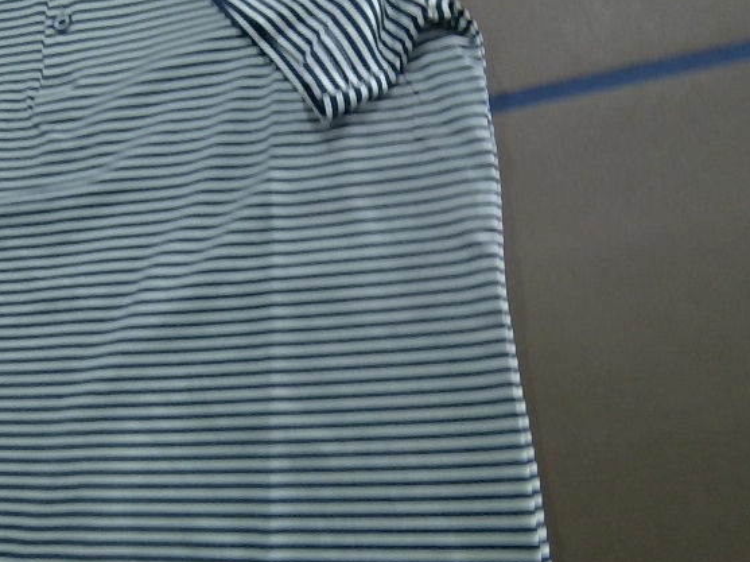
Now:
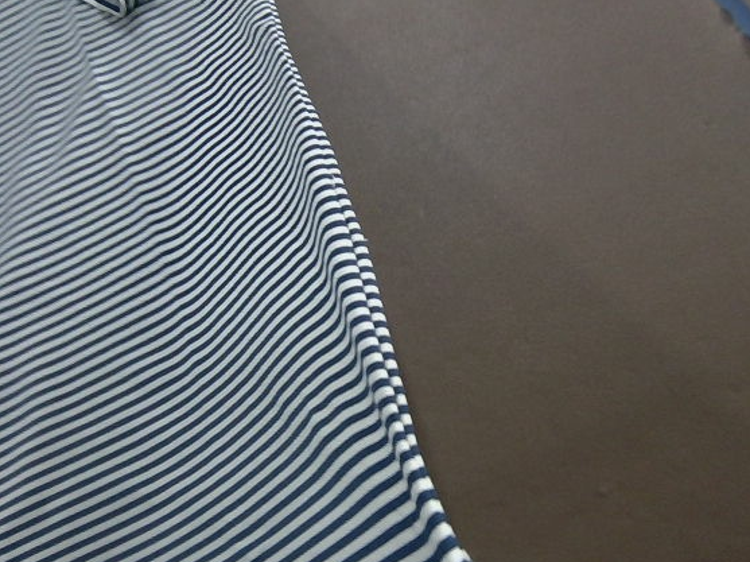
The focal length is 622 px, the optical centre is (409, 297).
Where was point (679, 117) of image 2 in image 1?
out of view
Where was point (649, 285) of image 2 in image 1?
out of view
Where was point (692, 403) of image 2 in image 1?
out of view
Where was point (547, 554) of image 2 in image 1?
out of view
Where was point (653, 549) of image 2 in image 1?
out of view
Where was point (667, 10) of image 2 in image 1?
out of view
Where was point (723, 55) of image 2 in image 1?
out of view
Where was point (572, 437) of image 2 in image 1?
out of view
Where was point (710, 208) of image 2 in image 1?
out of view
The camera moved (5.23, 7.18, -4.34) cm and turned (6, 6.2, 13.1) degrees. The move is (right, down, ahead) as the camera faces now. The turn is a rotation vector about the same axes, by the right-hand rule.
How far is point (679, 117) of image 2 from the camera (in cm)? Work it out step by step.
In image 1: out of view, so can't triangulate
Estimated depth ≈ 28.6 cm
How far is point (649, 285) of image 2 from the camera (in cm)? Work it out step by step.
In image 1: out of view, so can't triangulate
Estimated depth ≈ 27.0 cm
